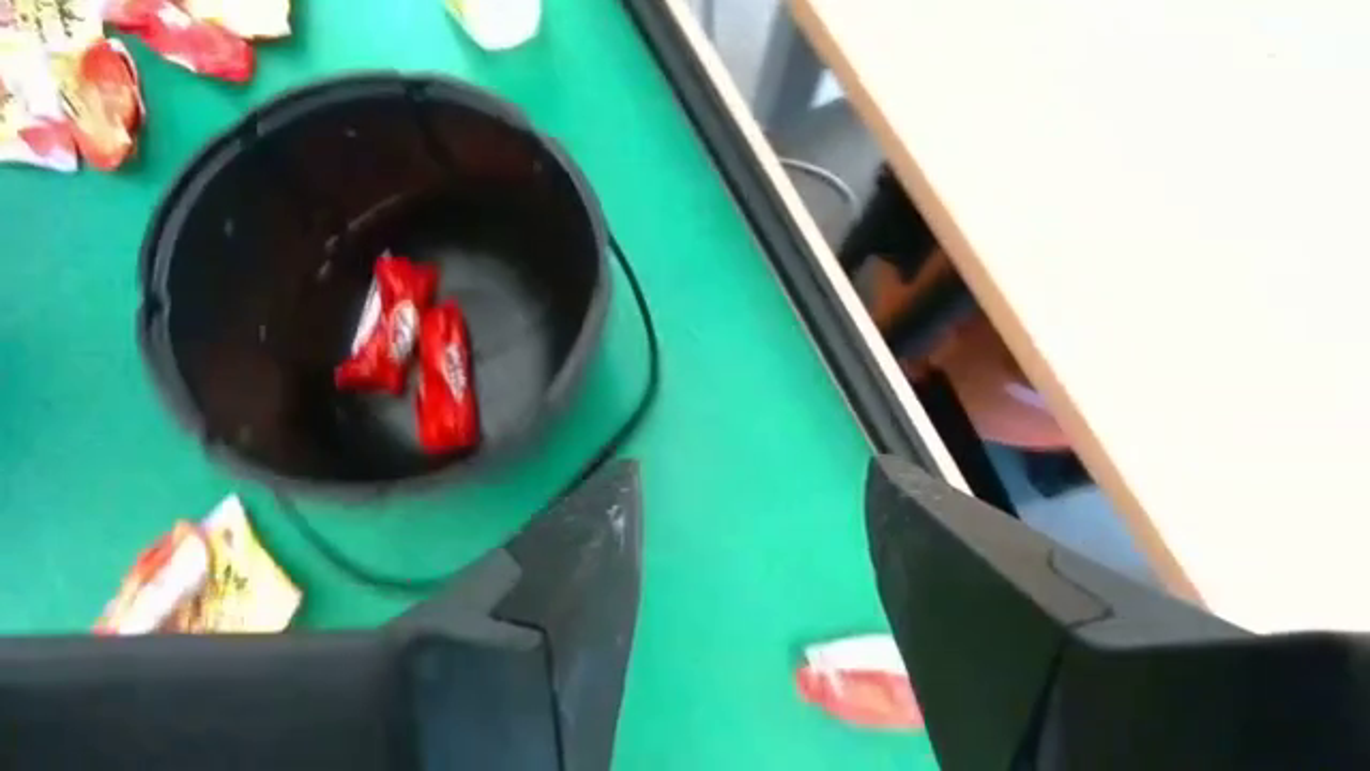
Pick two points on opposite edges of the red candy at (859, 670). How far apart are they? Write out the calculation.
True size ≈ 4.2 cm
Edges: (859, 637), (859, 724)
Size in the image = 724 − 637 = 87 px
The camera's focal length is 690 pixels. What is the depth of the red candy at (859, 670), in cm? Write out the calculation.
Distance from the camera = focal length × true size / size in the image = 690 × 4.2 / 87 = 33.3 cm
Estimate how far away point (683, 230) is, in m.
0.42
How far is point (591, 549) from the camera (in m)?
0.07
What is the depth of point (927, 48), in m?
0.43
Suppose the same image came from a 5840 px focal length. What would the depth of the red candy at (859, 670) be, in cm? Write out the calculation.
Distance from the camera = focal length × true size / size in the image = 5840 × 4.2 / 87 = 281.9 cm
